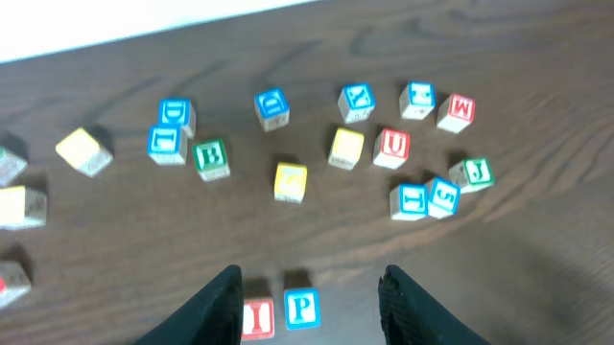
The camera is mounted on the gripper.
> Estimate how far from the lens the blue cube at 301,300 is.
about 27.8 cm
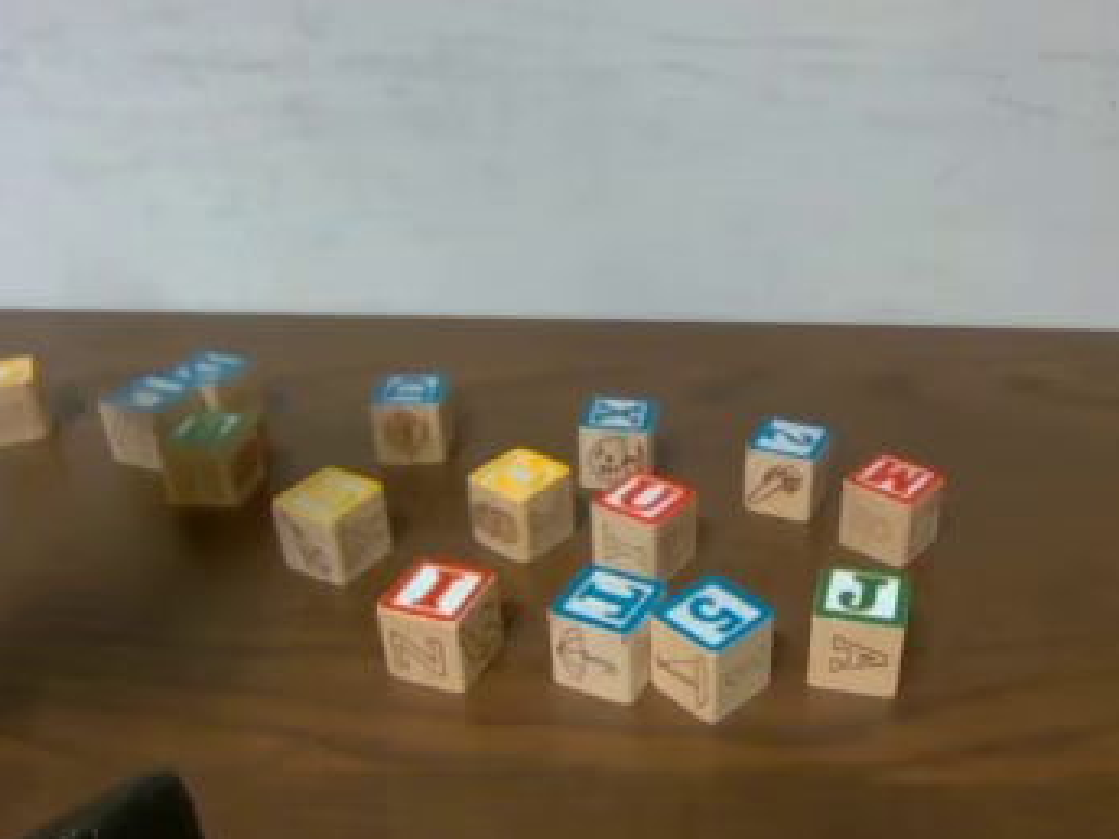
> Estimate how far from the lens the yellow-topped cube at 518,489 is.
about 40.0 cm
